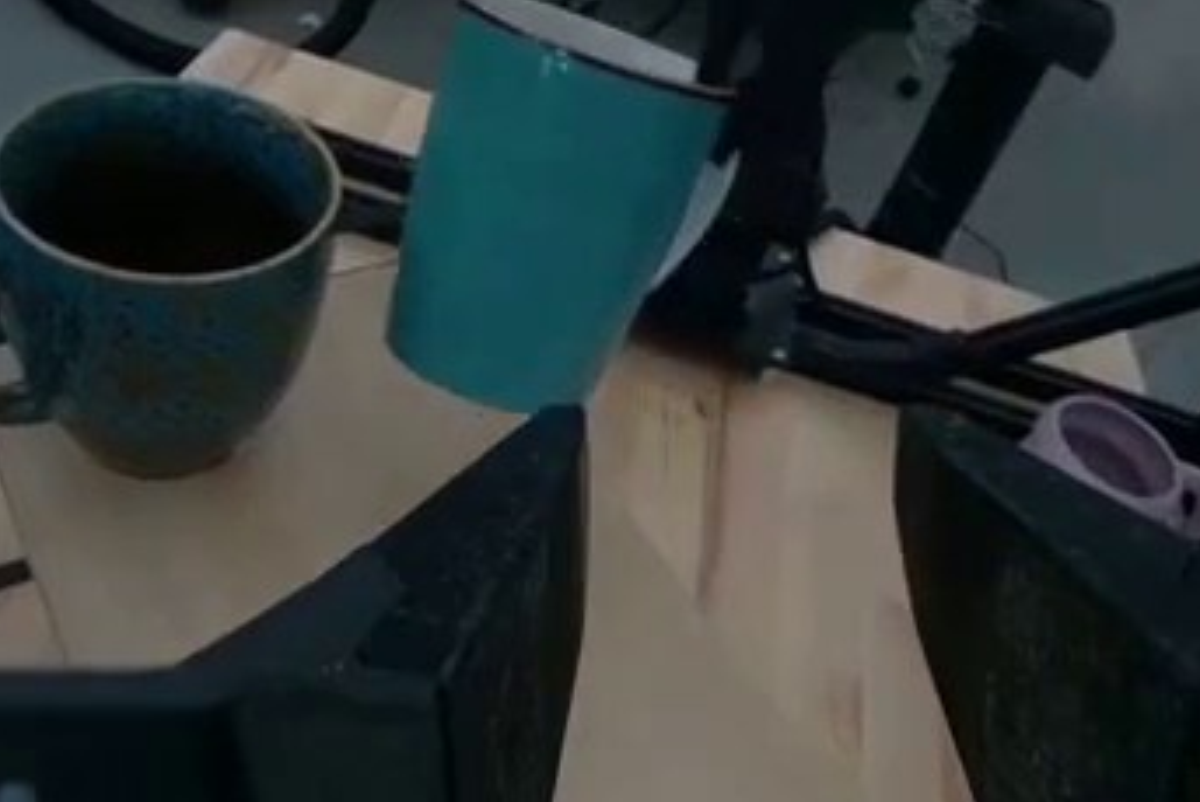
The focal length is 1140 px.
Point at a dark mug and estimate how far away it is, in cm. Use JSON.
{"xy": [148, 239], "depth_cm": 39.3}
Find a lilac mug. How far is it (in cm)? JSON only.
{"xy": [1089, 439], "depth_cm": 65.2}
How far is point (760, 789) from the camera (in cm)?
37.6
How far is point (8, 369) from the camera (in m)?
0.402
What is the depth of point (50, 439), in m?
0.389
